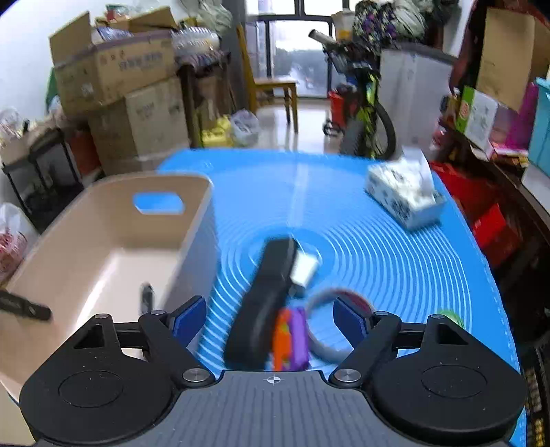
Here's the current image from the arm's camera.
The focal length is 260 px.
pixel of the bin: (102, 248)
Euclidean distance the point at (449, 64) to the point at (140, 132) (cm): 150.7
